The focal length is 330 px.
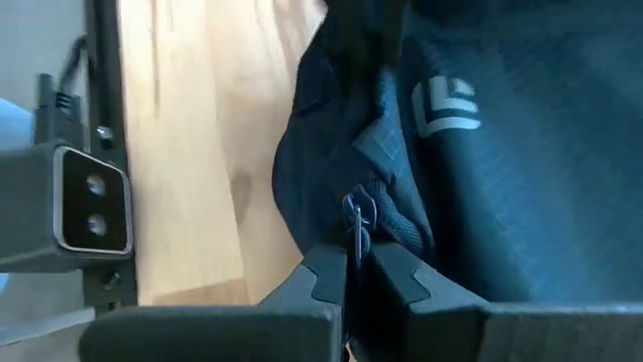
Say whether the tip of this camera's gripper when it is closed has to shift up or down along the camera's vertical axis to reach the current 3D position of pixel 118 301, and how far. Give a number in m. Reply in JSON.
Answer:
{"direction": "down", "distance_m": 0.039}

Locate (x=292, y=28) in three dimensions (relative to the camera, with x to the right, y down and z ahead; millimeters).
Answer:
(-18, -98, 207)

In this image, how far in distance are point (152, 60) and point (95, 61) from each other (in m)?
0.034

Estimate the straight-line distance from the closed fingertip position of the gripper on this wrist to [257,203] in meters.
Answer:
0.078

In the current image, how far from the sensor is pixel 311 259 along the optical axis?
0.077m

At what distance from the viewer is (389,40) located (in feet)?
0.322

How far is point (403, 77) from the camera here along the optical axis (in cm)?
12.8

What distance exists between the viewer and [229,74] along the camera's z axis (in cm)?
19.5

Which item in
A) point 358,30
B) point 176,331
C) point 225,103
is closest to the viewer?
point 176,331

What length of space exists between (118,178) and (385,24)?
0.139m

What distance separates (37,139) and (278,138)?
10.7 cm

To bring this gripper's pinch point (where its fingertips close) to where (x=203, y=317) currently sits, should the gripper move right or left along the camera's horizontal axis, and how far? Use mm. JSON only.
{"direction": "left", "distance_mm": 23}

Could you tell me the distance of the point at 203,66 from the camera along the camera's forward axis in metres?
0.196

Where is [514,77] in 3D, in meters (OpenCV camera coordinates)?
(0.081, -0.044, 0.136)

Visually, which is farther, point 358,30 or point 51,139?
point 51,139

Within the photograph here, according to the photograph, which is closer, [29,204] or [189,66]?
[29,204]

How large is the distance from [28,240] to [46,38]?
0.498ft

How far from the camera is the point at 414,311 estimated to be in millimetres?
55

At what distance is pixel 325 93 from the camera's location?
10.9 centimetres

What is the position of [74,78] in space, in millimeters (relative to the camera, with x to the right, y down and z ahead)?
(-130, -55, 170)

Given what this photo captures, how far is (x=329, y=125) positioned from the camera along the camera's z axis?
10.7 centimetres

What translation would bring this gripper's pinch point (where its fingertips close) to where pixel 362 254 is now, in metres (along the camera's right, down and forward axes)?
(0.000, 0.000, -0.027)

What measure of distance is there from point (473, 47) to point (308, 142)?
83 millimetres

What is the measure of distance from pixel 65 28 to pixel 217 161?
134 mm

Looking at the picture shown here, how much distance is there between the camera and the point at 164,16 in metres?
0.206

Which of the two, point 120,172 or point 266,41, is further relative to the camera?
point 266,41

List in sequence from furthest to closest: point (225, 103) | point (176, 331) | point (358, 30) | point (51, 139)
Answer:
point (225, 103) > point (51, 139) > point (358, 30) > point (176, 331)
